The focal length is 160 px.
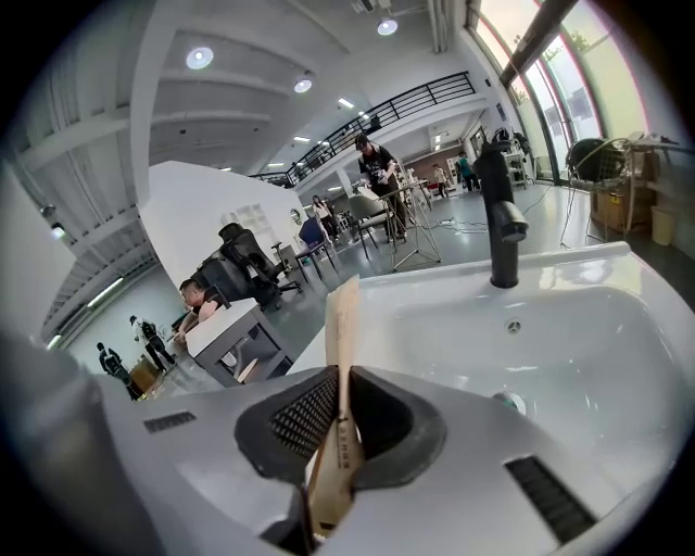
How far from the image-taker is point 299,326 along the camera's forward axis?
4.549 feet

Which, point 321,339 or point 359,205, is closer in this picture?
point 321,339

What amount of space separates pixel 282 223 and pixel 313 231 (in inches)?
90.71

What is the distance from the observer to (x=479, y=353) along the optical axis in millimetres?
189

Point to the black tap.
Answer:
[500,216]

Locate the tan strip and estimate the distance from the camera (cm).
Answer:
[342,315], 12.4 cm

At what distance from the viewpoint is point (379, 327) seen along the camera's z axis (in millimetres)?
254

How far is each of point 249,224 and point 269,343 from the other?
10.782ft

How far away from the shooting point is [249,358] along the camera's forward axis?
0.931m

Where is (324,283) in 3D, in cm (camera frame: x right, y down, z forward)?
(-28.0, -3.2, 202.5)

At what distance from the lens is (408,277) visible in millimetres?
311

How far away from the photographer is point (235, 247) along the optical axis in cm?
160.6

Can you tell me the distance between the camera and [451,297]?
22.4cm

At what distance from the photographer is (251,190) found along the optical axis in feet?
11.066

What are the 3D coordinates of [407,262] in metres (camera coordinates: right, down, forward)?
(0.578, -0.231, 1.496)

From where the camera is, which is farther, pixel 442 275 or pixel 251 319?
pixel 251 319

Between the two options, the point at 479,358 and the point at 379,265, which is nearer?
the point at 479,358

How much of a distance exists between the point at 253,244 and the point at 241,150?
711.8 cm

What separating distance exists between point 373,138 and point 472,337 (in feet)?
20.094
